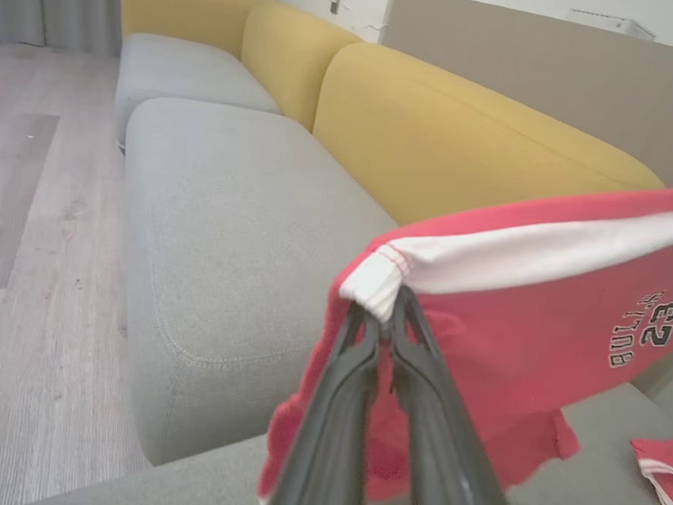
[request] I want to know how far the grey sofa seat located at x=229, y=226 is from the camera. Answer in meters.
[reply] 0.726
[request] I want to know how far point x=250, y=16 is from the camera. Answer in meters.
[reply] 2.246
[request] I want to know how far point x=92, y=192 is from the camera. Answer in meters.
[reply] 1.446
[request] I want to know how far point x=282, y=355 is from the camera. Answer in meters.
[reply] 0.518
